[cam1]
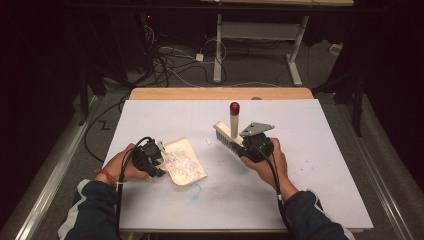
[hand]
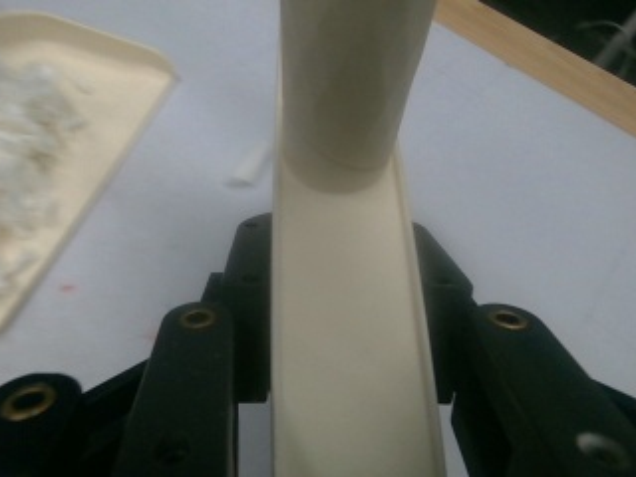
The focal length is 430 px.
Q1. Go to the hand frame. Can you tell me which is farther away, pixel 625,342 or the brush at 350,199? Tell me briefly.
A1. The more distant is pixel 625,342.

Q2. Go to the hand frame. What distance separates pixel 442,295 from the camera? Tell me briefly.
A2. Maybe 8 centimeters.

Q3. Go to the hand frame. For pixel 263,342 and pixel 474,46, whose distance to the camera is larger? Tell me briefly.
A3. It's pixel 474,46.

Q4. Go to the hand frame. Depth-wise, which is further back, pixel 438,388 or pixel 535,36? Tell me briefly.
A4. That would be pixel 535,36.

